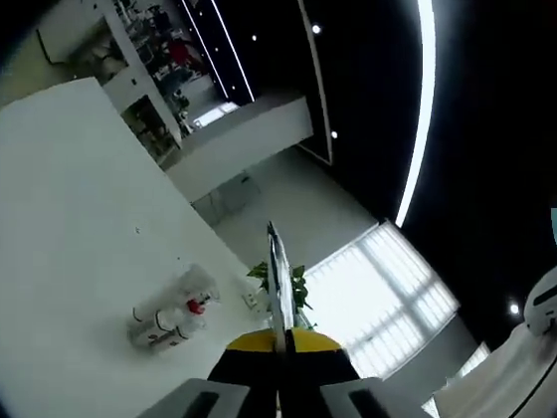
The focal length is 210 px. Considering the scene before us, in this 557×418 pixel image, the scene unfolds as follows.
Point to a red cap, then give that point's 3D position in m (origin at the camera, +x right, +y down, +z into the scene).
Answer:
(194, 305), at (-0.139, 0.153, 0.298)

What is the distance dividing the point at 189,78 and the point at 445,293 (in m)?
5.37

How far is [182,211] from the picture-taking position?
968 mm

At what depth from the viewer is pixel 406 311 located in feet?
6.47

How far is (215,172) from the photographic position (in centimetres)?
284.0

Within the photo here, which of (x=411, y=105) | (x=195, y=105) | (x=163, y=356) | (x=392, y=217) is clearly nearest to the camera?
(x=163, y=356)

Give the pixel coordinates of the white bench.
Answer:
[43, 239]

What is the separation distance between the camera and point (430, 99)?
112.4 cm

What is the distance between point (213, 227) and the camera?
3.36m

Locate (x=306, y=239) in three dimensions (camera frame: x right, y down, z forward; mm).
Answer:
(393, 418, 2876)

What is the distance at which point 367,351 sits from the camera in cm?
181.3

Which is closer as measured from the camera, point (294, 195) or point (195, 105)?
point (294, 195)

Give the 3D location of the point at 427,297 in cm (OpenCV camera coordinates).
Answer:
(188.7, 105.1, 198.8)

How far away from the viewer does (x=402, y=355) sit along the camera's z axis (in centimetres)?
165.3

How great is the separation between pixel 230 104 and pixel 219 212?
147.20 inches

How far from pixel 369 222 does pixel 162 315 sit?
295.9cm

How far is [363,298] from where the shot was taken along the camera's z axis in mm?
2224

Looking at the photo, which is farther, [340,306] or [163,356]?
[340,306]

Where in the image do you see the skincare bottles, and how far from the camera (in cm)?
(165, 321), 24.3 cm

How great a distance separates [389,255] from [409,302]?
69.0 cm
